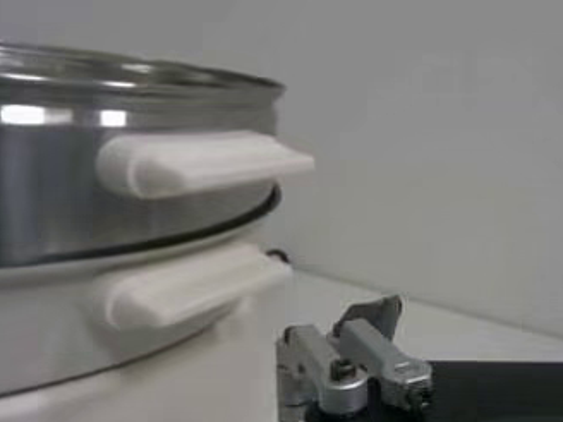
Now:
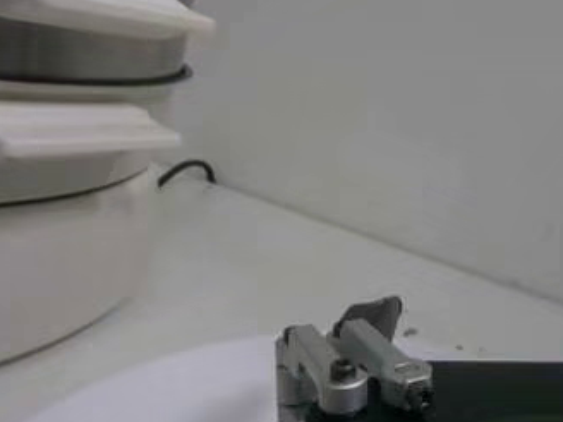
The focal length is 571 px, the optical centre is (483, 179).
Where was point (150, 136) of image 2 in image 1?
[265, 273]
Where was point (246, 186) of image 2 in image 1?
[321, 267]
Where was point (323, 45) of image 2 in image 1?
[383, 127]
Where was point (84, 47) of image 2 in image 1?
[203, 201]
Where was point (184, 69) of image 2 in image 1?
[274, 188]
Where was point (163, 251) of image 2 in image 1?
[262, 352]
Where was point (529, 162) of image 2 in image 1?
out of view
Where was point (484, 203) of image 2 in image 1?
[557, 265]
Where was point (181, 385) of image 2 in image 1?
out of view
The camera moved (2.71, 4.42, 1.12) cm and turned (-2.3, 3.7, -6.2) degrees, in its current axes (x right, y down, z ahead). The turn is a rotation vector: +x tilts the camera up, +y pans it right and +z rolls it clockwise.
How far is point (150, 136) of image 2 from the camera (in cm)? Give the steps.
Match in image 1: (265, 273)
Lens distortion: small
Without the rotation = (265, 273) rotated by (2.3, -3.7, 6.2) degrees = (215, 225)
Shift in y = 225 - 136 = 89 px
Pixels from centre = 225 - 179 = 46 px
Depth = (focal length * move down - pixels from centre * move ahead) / shift = (571 * 4.42 - 46 * 1.12) / 89 = (2523.82 - 51.52) / 89 = 2472.3 / 89 = 27.8 cm
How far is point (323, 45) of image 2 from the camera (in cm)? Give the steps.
Match in image 1: (383, 127)
Lens distortion: small
Without the rotation = (383, 127) rotated by (2.3, -3.7, 6.2) degrees = (352, 90)
Shift in y = 90 - 45 = 45 px
Pixels from centre = 90 - 179 = -89 px
Depth = (focal length * move down - pixels from centre * move ahead) / shift = (571 * 4.42 - (-89) * 1.12) / 45 = (2523.82 - (-99.68)) / 45 = 2623.5 / 45 = 58.3 cm
